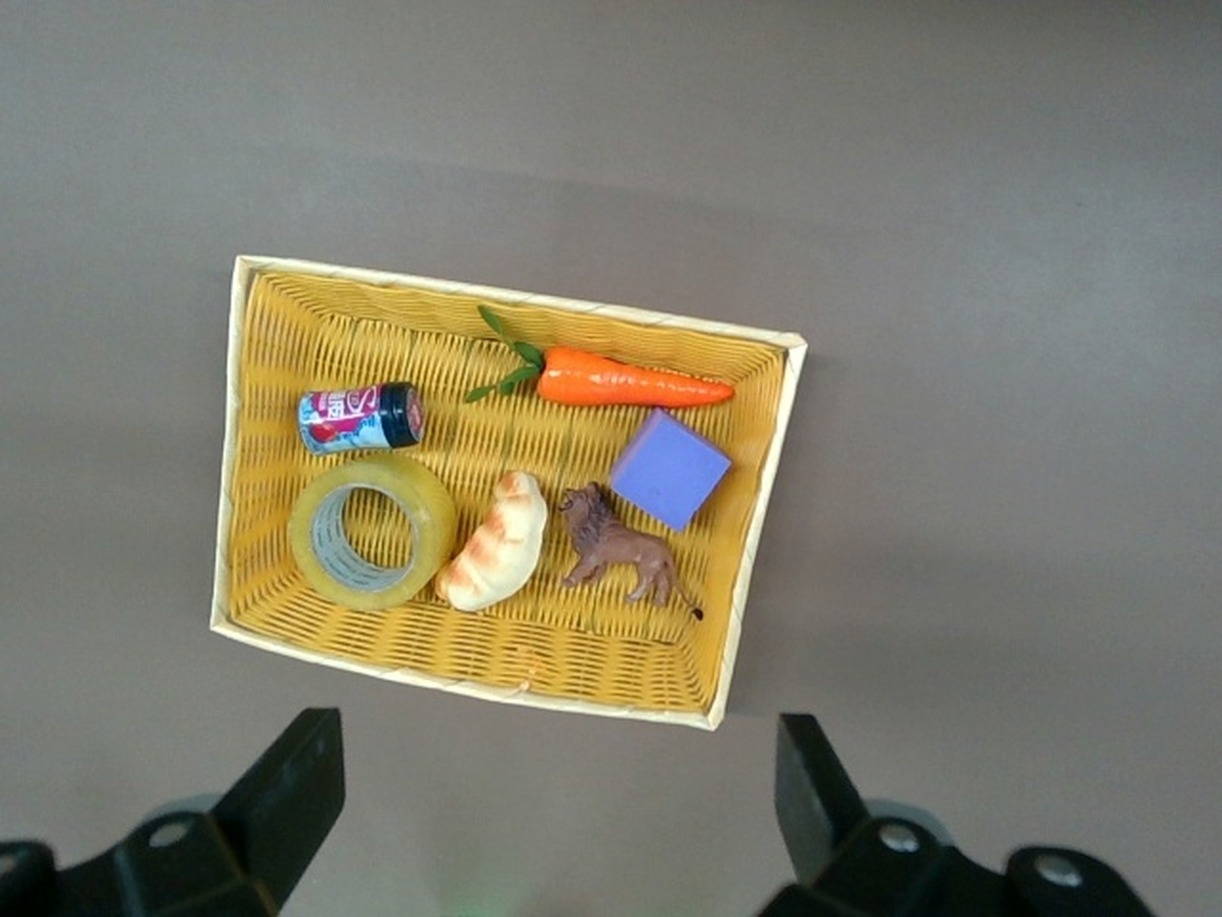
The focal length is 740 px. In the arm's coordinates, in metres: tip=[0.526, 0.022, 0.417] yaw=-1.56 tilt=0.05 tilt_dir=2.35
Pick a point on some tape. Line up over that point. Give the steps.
Tape: pixel (337, 572)
Spot straight below the gripper: (614, 465)
Error right in the picture ≈ -0.209 m
Error up in the picture ≈ -0.079 m
Picture right, in the arm's axes = (cos(yaw), sin(yaw)) = (cos(-1.56), sin(-1.56)) = (0.011, -1.000)
Picture up, in the arm's axes = (-sin(yaw), cos(yaw)) = (1.000, 0.011)
Move = error right × picture right + error up × picture up = -0.209 × (0.011, -1.000) + (-0.079) × (1.000, 0.011) = (-0.081, 0.208) m
Goal = tip + move = (0.526, 0.022) + (-0.081, 0.208) = (0.445, 0.230) m
Distance to move = √((-0.081)² + 0.208²) = 0.223 m
Lined up before the move (within 0.02 m)? 0.223 ≥ 0.02, so no
